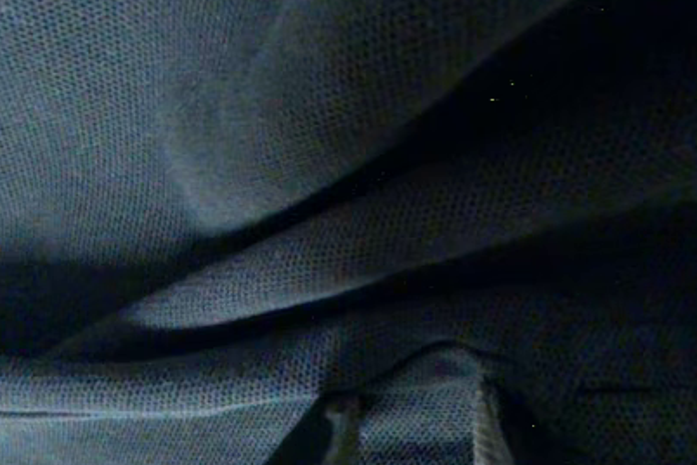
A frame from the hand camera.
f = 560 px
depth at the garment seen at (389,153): 8 cm
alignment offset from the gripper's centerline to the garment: Left 0 cm; up 5 cm
